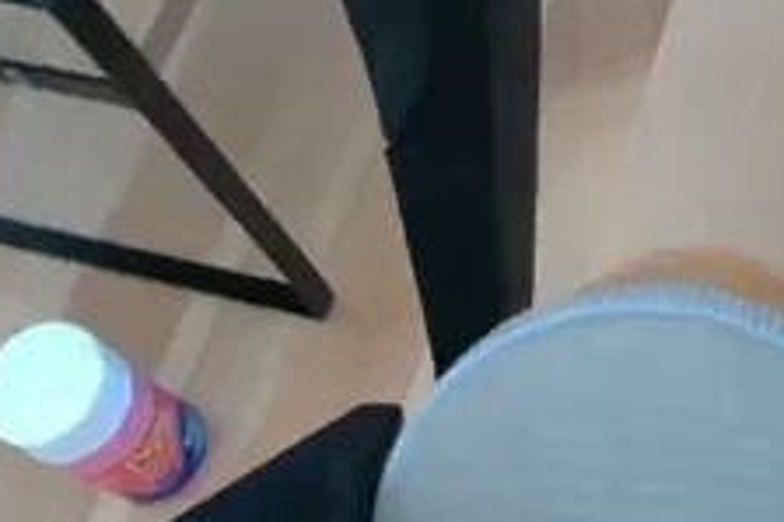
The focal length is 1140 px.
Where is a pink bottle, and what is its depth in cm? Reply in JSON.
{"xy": [75, 408], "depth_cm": 32.2}
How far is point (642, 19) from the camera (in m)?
0.436
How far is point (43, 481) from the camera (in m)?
0.397
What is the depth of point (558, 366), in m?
0.099
